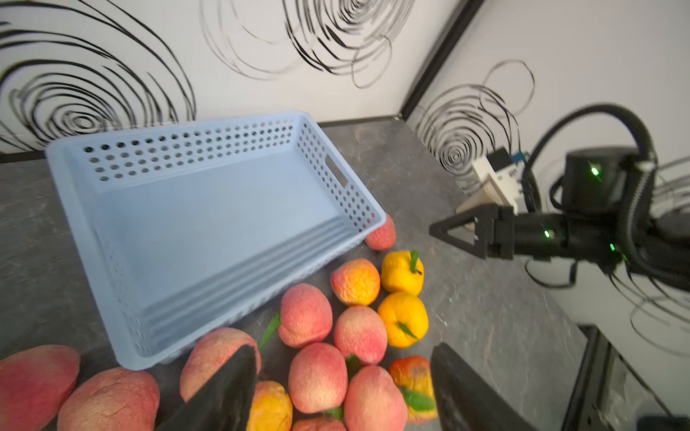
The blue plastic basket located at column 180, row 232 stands 8.3 cm high.
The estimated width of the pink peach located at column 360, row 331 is 6.7 cm.
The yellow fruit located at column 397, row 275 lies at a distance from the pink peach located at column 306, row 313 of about 16.1 cm.
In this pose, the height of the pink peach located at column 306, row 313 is 6.7 cm.
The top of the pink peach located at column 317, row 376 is 6.9 cm above the table.
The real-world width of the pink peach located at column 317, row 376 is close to 6.3 cm.
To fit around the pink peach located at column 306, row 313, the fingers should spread 6.3 cm.
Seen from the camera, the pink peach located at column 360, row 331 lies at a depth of 29.3 cm.
